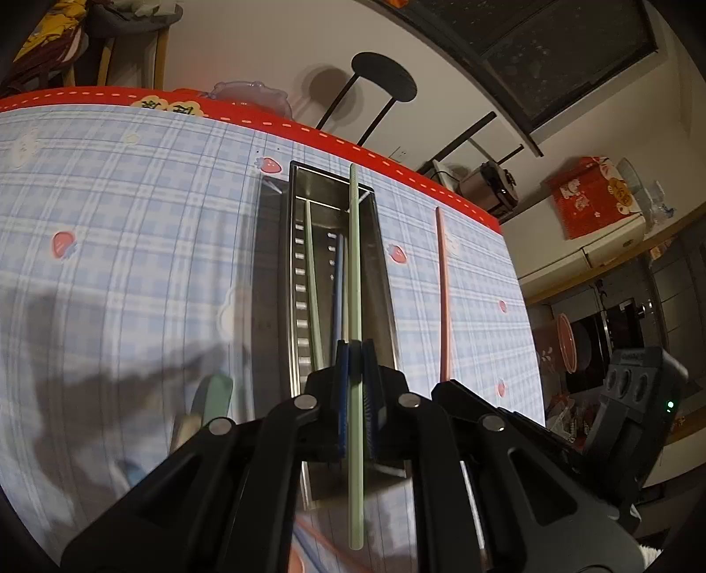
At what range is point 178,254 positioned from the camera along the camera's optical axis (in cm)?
18.5

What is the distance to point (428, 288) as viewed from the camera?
1.123ft

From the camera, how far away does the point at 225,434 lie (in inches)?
2.38

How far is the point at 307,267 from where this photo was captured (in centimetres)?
25.0

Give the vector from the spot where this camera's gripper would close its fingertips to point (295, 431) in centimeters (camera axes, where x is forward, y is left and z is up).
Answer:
(-6.6, 1.5, -0.5)

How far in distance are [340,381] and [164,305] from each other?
156 millimetres

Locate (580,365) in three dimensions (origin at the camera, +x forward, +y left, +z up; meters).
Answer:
(0.873, -1.033, -0.373)

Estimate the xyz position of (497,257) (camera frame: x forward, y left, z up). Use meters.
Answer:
(0.521, -0.308, 0.055)

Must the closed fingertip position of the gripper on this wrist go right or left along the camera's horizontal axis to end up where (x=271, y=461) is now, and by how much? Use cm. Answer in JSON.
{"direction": "left", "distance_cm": 1.9}

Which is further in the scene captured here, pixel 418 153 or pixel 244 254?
pixel 418 153

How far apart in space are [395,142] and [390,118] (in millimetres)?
161

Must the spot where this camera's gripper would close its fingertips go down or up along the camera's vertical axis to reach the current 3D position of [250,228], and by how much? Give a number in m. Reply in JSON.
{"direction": "up", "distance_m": 0.085}

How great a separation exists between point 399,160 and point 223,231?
4.427 feet

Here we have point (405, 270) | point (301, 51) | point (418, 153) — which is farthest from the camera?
point (418, 153)

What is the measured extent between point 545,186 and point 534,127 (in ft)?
1.67

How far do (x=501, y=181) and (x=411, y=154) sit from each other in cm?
50.4

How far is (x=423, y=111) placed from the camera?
103.9 centimetres

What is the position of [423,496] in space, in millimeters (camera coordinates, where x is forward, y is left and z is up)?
(43, -15, -45)

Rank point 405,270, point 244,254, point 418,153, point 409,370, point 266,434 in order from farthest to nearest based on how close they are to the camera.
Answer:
point 418,153, point 405,270, point 409,370, point 244,254, point 266,434

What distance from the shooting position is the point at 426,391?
27.7cm

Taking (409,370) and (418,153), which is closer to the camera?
(409,370)

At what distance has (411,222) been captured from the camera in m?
0.38

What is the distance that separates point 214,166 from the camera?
230 mm

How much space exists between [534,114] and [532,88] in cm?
20.7

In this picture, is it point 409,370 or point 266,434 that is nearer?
point 266,434

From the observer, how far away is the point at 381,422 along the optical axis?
0.241ft

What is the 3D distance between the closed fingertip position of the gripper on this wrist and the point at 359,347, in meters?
0.01
